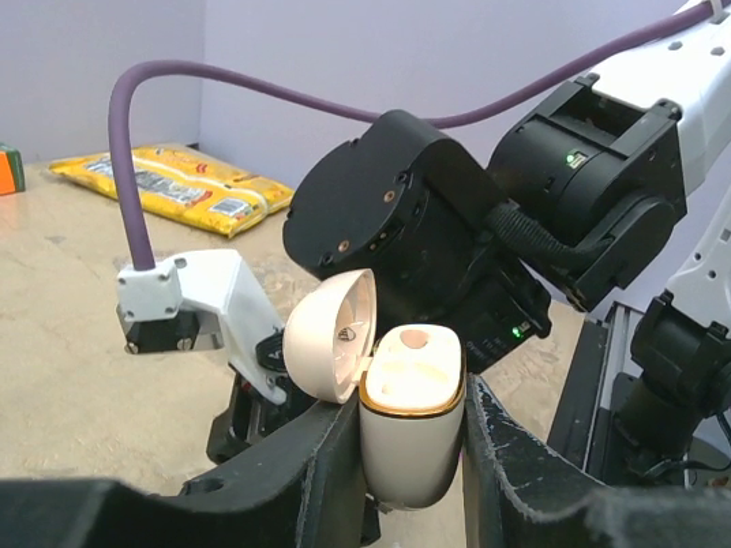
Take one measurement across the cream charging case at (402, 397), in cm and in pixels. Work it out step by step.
Physical size ≈ 5.0 cm
Endpoints: (322, 282), (454, 471)
Apparent size = sqrt((454 - 322)^2 + (471 - 282)^2) = 231 px
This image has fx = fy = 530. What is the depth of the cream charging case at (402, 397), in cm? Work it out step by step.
Distance = focal length * physical size / apparent size = 530 * 5.0 / 231 = 11.5 cm
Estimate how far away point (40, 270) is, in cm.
48.1
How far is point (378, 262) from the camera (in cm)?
17.7
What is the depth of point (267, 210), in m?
0.684
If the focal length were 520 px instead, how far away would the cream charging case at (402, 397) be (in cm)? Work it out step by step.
Distance = focal length * physical size / apparent size = 520 * 5.0 / 231 = 11.3 cm
